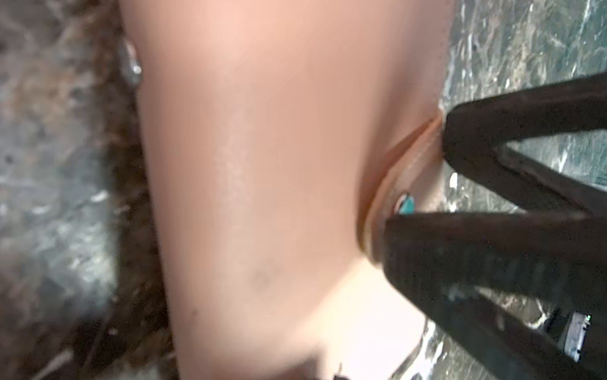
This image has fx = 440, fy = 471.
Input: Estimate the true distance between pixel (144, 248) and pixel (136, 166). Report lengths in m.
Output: 0.014 m.
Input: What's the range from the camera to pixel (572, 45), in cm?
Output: 25.3 cm.
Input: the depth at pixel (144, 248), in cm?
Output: 7.8 cm.
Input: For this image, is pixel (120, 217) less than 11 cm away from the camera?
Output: Yes.
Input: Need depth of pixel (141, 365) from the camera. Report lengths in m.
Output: 0.083 m.
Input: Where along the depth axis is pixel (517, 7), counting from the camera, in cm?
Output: 18.1 cm.
